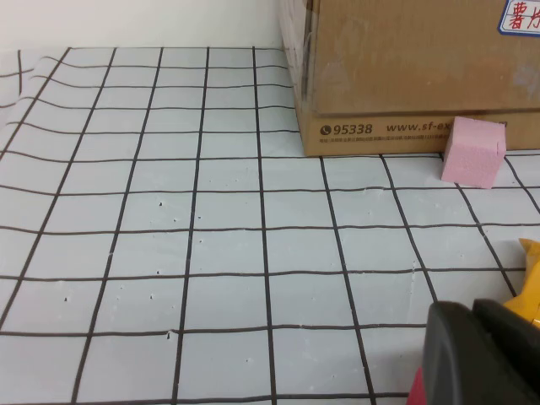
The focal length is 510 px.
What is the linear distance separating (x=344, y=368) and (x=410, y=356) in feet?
0.116

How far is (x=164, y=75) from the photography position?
503 millimetres

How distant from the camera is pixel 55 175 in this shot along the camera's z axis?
1.253 feet

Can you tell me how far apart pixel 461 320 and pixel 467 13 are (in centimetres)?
27.7

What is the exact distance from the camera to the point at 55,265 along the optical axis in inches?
12.35

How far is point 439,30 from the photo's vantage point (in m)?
0.327

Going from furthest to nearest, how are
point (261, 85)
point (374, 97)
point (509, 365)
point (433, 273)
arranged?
point (261, 85) → point (374, 97) → point (433, 273) → point (509, 365)

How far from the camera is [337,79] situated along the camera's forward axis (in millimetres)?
351

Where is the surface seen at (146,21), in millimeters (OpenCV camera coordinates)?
(-127, -198, 538)

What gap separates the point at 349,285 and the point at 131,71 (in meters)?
0.333

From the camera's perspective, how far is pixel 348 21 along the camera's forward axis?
323 millimetres

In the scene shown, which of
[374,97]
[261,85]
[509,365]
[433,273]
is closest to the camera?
[509,365]

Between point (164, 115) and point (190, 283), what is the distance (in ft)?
0.647

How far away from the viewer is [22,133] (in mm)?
424

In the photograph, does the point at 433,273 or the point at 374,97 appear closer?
the point at 433,273

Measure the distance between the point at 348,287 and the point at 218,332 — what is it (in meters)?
0.080

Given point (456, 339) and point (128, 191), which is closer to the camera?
point (456, 339)

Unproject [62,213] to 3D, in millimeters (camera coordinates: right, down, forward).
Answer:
(-140, 2, 350)

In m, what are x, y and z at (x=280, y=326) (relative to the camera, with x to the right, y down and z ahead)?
(0.007, 0.064, 0.279)

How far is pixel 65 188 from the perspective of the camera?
370 millimetres

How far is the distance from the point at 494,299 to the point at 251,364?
14.4cm

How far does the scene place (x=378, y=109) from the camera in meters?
0.368

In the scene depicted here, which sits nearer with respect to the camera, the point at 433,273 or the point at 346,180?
the point at 433,273
